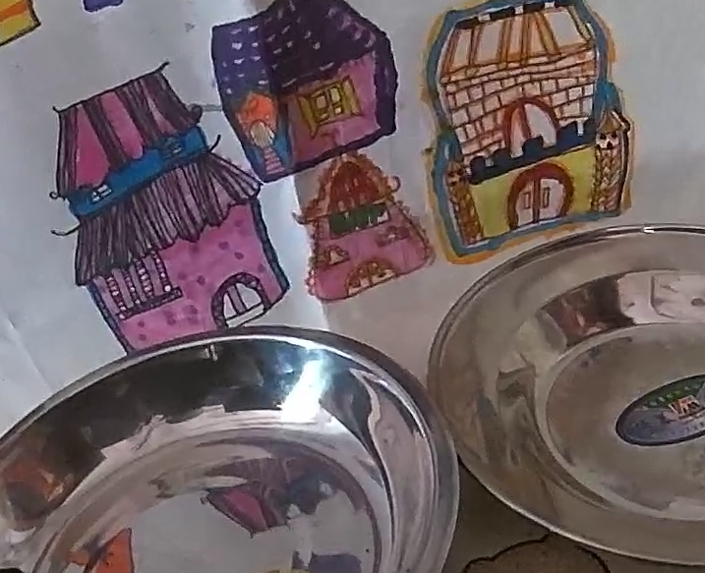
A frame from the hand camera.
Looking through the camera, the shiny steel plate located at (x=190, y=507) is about 194mm away.
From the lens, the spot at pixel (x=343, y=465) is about 188mm away.
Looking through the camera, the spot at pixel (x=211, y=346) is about 213mm away.
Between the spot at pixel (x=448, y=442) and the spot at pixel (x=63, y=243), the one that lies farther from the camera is the spot at pixel (x=63, y=243).
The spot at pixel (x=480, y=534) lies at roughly 188mm from the camera.
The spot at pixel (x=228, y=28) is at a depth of 236mm.
